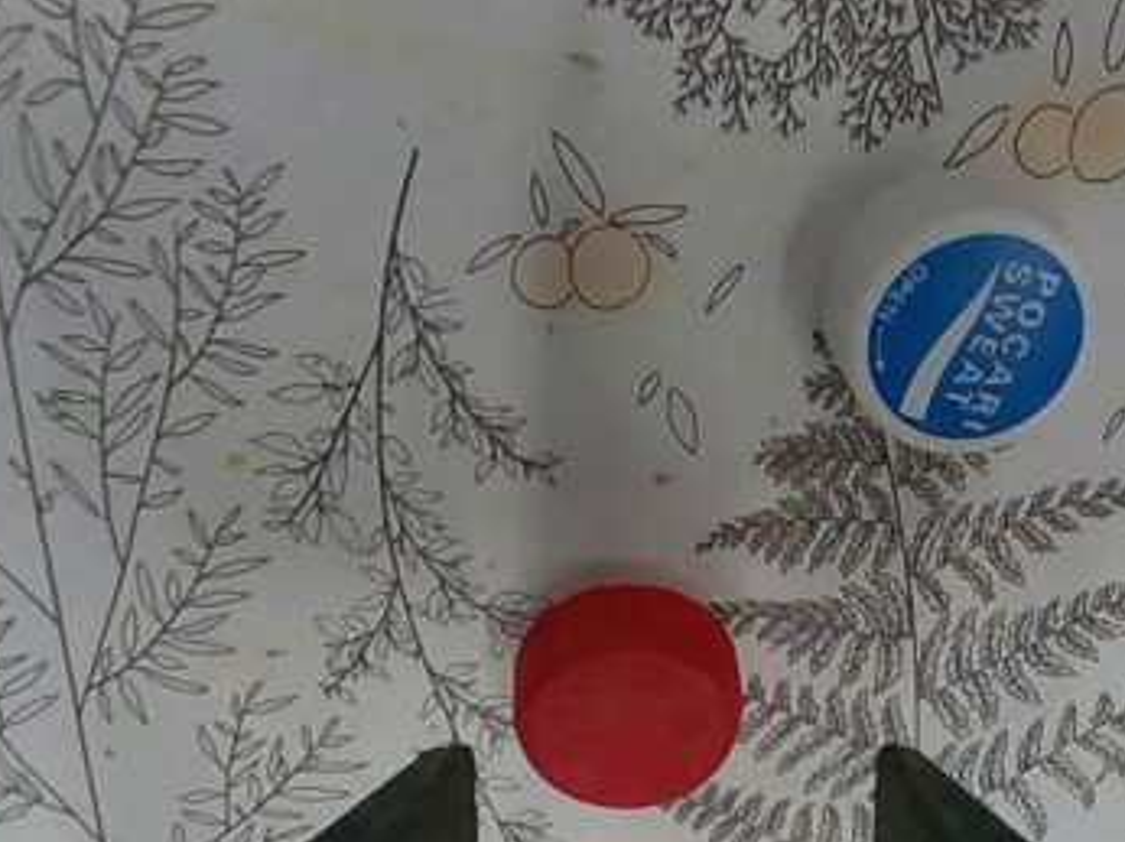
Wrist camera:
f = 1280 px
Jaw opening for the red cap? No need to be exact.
approximately 3 centimetres
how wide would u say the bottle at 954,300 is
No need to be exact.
approximately 3 centimetres
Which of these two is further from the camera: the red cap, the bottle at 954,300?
the red cap
